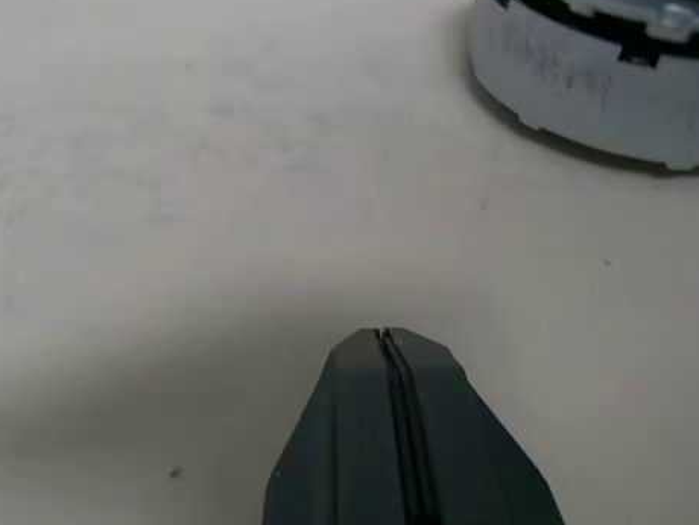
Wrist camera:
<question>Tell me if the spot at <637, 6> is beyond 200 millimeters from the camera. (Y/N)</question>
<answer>N</answer>
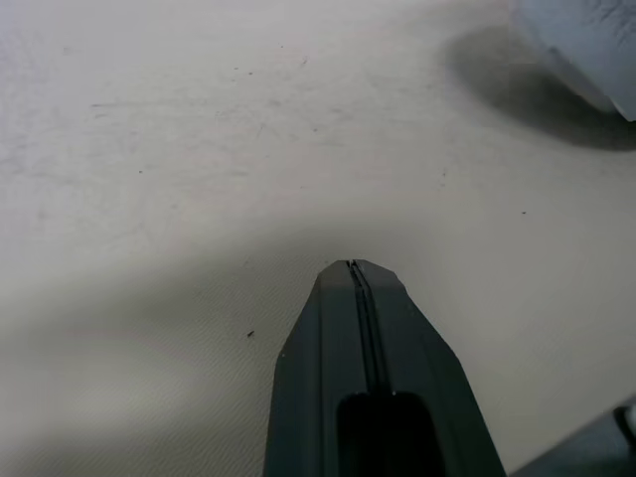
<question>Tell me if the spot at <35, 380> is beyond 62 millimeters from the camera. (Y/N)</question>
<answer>Y</answer>
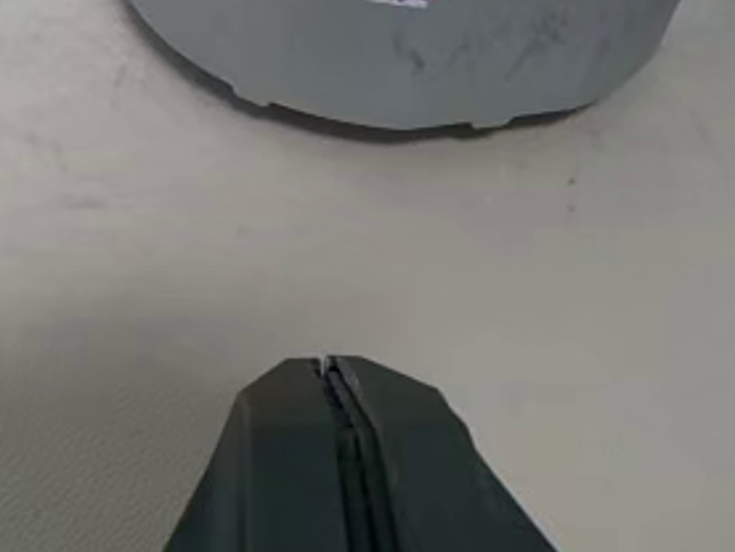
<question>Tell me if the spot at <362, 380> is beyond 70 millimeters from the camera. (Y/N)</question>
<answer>Y</answer>
